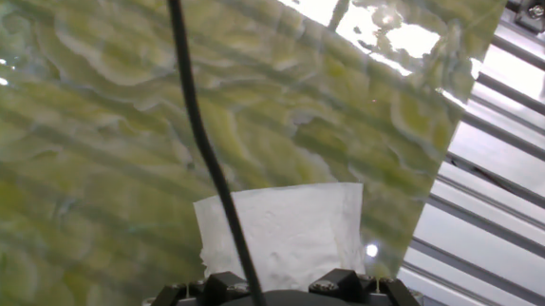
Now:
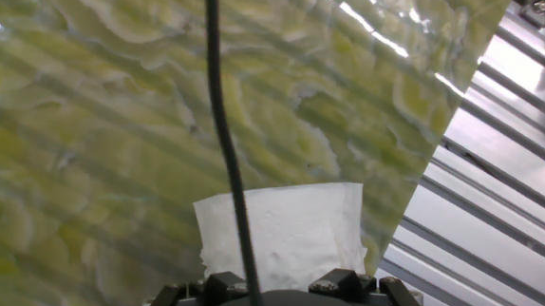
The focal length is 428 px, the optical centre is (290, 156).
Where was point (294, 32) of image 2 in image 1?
[285, 61]
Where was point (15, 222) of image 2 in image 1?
[19, 274]
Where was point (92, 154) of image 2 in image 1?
[91, 199]
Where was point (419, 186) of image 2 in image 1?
[427, 205]
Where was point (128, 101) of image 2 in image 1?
[124, 143]
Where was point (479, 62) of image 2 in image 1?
[478, 73]
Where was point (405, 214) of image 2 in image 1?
[415, 235]
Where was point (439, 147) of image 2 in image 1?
[444, 164]
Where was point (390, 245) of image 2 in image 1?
[402, 269]
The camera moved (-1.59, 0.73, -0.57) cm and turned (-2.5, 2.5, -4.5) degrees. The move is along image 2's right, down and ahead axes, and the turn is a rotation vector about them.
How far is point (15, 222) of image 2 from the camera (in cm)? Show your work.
In image 1: (19, 274)
Lens distortion: small
Corrected for the turn = (19, 274) rotated by (2.5, -2.5, 4.5) degrees = (-13, 235)
Shift in x = -13 - 15 = -28 px
Pixels from centre = -13 - 290 = -303 px
Depth = (focal length · move right - pixels from centre · move ahead) / shift = (428 · (-1.59) - (-303) · (-0.57)) / (-28) = (-680.52 - 172.71) / (-28) = -853.23 / (-28) = 30.5 cm
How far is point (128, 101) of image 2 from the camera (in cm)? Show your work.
In image 1: (124, 143)
Lens distortion: small
Corrected for the turn = (124, 143) rotated by (2.5, -2.5, 4.5) degrees = (104, 110)
Shift in x = 104 - 128 = -24 px
Pixels from centre = 104 - 290 = -186 px
Depth = (focal length · move right - pixels from centre · move ahead) / shift = (428 · (-1.59) - (-186) · (-0.57)) / (-24) = (-680.52 - 106.02) / (-24) = -786.54 / (-24) = 32.8 cm
